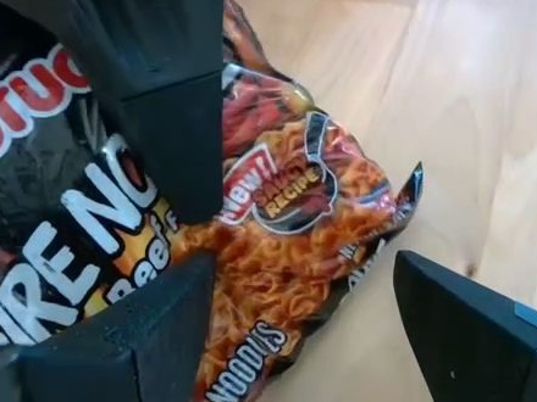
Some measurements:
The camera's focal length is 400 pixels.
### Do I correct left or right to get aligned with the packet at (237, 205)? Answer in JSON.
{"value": "left"}

